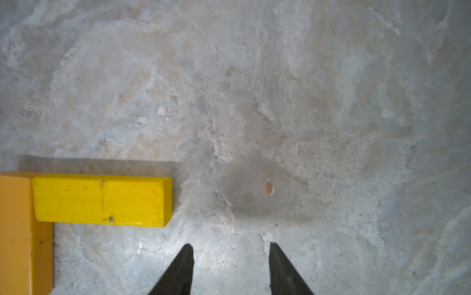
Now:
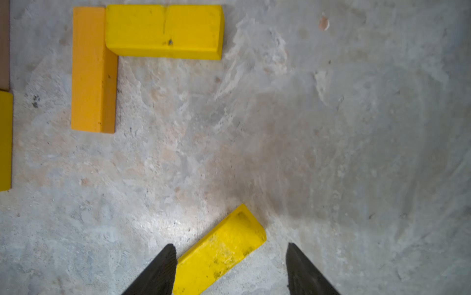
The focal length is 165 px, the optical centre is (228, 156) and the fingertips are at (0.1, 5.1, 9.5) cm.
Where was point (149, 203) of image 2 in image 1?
out of view
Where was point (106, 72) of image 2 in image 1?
[36, 242]
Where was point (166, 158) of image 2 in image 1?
out of view
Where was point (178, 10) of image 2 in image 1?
[116, 186]
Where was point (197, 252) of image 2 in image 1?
out of view
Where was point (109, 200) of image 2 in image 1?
out of view
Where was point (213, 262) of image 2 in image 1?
out of view
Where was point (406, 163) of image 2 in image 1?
out of view
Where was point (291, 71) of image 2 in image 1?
[239, 232]
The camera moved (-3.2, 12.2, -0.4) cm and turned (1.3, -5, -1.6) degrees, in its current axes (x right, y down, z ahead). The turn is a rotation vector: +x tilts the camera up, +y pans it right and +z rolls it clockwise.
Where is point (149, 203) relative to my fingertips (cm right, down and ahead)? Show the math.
In image 1: out of view, so can't triangulate
Depth: about 15.3 cm
Right of the camera: about -7.4 cm
Down from the camera: about 4.1 cm
From the fingertips = (right, down, depth) - fingertips = (-7.4, 4.1, 15.3) - (0.1, 5.1, 9.5) = (-7.5, -1.0, 5.8) cm
Would closing now pinch that exact spot? no
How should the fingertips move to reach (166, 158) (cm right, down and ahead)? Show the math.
In image 1: out of view, so can't triangulate
Depth: about 14.8 cm
Right of the camera = (x - centre x) * depth / focal length = (166 - 228) * 14.8 / 165 = -5.6 cm
Down from the camera = (y - centre y) * depth / focal length = (158 - 156) * 14.8 / 165 = 0.2 cm
From the fingertips = (right, down, depth) - fingertips = (-5.6, 0.2, 14.8) - (0.1, 5.1, 9.5) = (-5.7, -4.9, 5.3) cm
Would closing now pinch that exact spot? no
